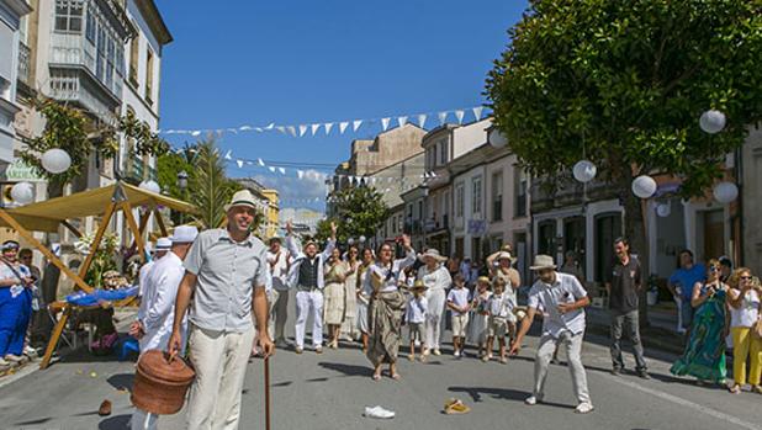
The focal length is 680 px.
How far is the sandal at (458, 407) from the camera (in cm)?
688.3
